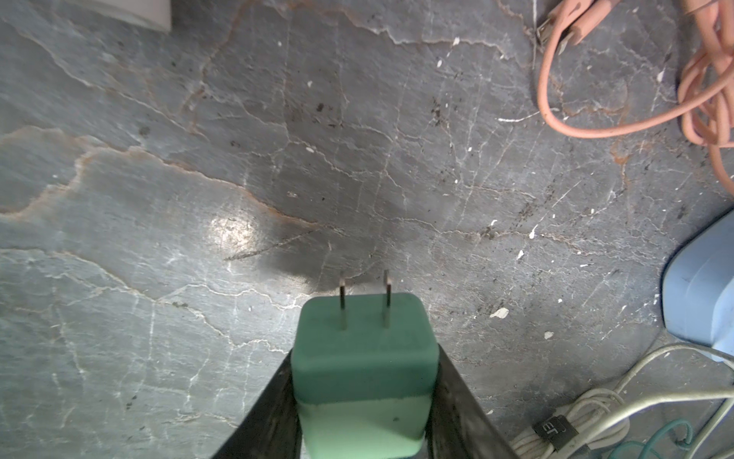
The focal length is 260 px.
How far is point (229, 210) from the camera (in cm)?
10.4
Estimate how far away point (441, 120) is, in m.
0.11
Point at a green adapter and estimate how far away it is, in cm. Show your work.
Location: (365, 348)
Endpoints: (292, 371), (437, 371)
Span in pixels = 437 − 292 = 145 px
Real span ≈ 4.0 cm
Depth = focal length × real span / span in pixels = 260 × 4.0 / 145 = 7.2 cm
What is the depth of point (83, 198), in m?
0.09
